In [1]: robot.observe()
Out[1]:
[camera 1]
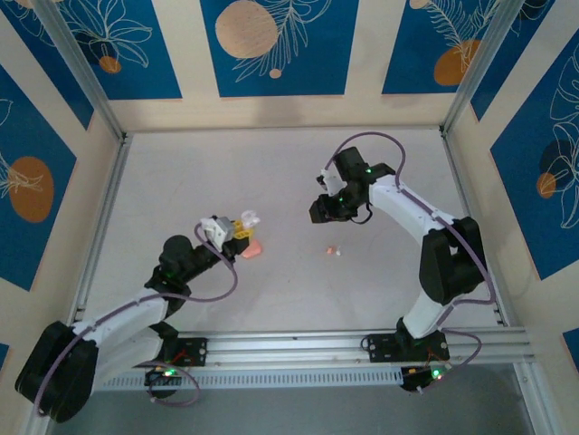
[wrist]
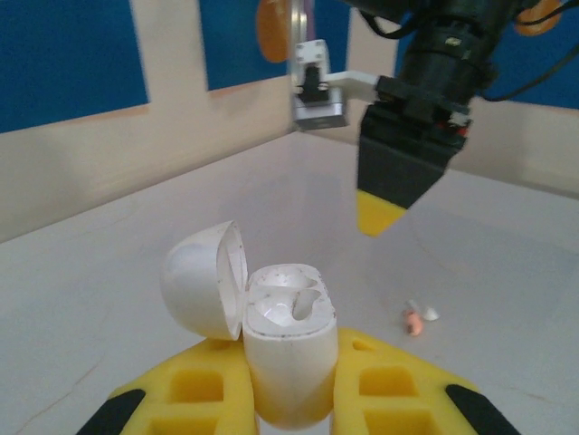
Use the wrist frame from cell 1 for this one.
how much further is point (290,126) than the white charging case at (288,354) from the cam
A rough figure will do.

0.86 m.

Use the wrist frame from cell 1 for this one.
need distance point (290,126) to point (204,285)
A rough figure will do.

0.89 m.

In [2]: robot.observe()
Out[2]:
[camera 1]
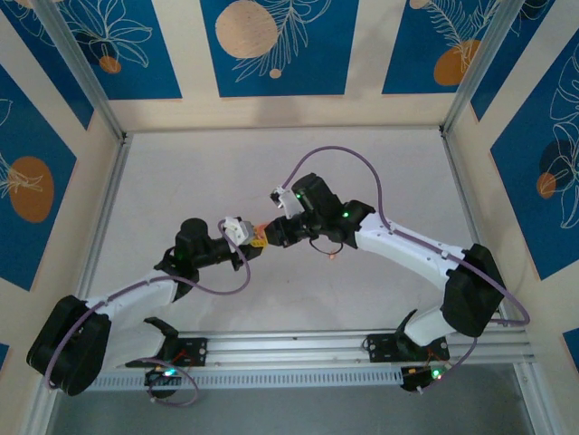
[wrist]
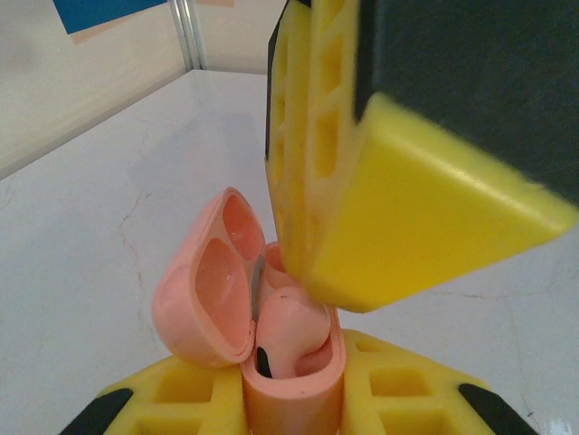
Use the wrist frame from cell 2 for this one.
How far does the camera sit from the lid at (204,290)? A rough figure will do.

0.07 m.

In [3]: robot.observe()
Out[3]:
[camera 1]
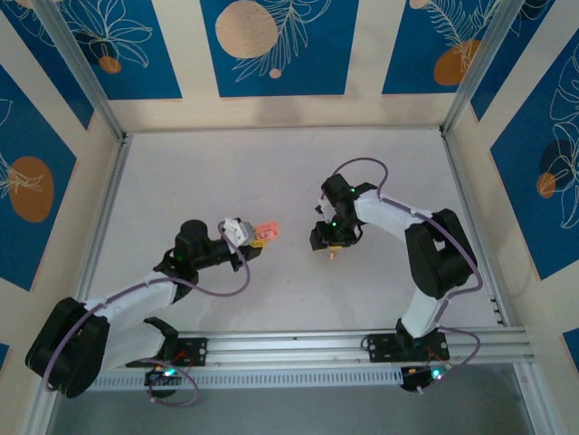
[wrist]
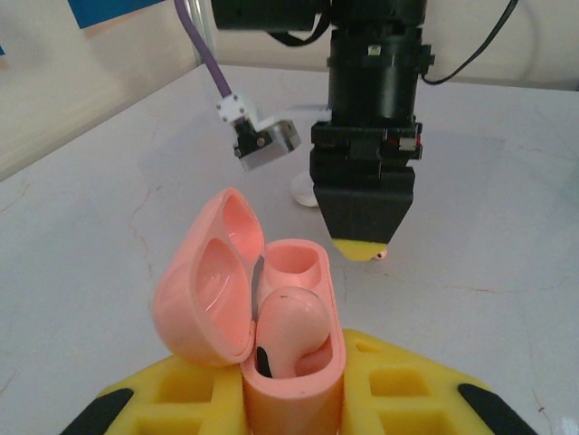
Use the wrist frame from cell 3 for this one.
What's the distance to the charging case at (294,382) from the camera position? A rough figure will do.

0.07 m.

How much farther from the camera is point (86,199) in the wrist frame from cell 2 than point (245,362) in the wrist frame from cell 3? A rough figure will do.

0.36 m.

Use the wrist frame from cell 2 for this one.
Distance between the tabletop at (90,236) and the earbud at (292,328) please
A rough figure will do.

0.37 m.

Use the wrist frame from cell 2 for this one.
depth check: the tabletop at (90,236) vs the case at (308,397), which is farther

The tabletop.

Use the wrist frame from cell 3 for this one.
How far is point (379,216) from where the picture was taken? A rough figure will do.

0.22 m.

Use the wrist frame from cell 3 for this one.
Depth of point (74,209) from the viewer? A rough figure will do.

0.41 m.

